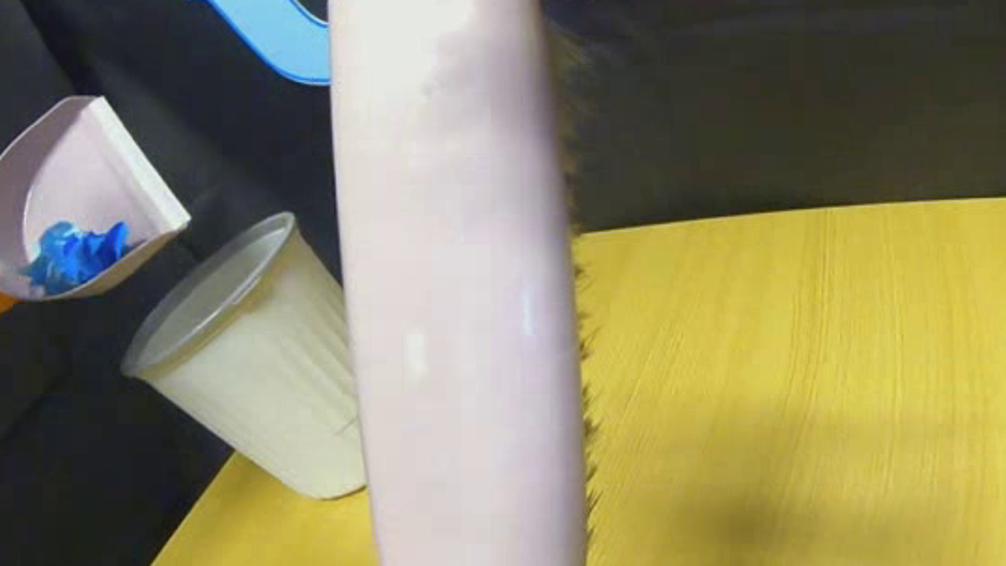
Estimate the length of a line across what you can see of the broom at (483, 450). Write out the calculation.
Real size ≈ 3.6 cm
Edge pixels: (366, 454), (584, 447)
Size in the image = √((584 − 366)² + (454 − 447)²) = 218 px
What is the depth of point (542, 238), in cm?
8.9
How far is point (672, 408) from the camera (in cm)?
41.5
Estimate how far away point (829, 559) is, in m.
0.276
